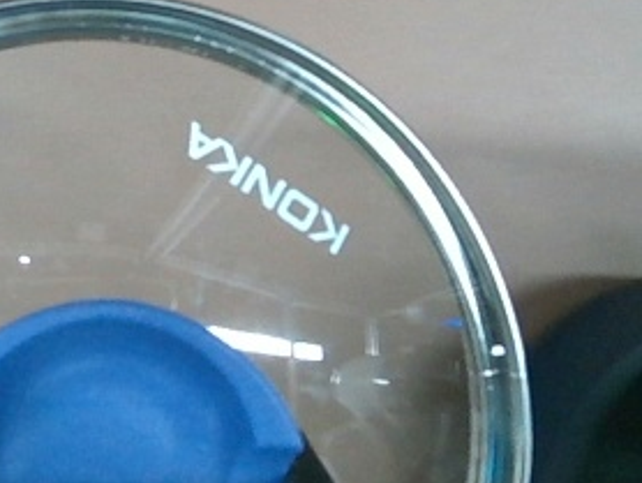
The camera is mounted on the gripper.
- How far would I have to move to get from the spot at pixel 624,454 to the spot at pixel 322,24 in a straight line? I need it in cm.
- About 22.5 centimetres.
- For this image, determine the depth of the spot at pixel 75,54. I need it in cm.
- It's roughly 35.7 centimetres from the lens.
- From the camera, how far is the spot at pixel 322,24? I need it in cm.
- Looks like 39.1 centimetres.
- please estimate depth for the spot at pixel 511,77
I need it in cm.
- 40.6 centimetres from the camera.
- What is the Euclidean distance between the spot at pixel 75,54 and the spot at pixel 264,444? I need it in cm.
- About 26.6 centimetres, straight-line.
